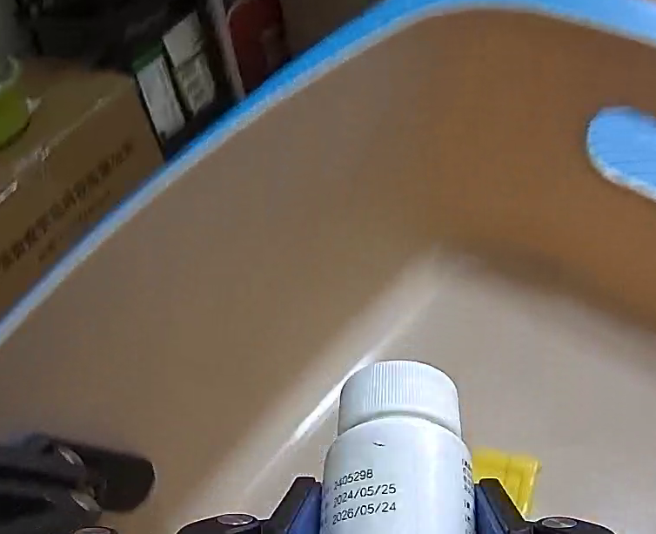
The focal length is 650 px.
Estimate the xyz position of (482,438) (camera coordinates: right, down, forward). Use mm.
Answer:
(58, 64, 235)

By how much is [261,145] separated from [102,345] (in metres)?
0.07

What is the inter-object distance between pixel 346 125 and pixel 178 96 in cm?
95.0

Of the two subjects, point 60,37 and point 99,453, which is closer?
point 99,453

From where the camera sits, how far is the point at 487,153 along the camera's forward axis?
25.5cm

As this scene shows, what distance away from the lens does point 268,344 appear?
23.4 cm

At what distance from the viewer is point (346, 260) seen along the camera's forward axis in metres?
0.25

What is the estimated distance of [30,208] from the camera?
0.86 meters

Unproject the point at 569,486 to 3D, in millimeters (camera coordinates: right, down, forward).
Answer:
(87, 79, 216)

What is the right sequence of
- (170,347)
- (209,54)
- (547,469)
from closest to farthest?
(170,347), (547,469), (209,54)

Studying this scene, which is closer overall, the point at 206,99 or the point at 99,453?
the point at 99,453

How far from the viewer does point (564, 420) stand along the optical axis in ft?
0.77

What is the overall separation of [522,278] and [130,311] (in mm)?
172

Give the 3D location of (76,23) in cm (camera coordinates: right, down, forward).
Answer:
(-41.5, -40.4, 96.2)

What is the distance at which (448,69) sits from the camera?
23.0 centimetres

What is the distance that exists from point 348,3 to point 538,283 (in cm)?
83.0

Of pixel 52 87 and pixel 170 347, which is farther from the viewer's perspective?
pixel 52 87

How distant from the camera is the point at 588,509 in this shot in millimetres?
209

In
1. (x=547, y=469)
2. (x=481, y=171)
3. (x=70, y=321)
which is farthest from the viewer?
(x=481, y=171)

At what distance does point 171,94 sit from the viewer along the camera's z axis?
42.51 inches

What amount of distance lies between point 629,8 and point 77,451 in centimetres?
48.0

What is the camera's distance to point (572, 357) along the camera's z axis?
9.87 inches

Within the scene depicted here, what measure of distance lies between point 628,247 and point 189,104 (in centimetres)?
99.2
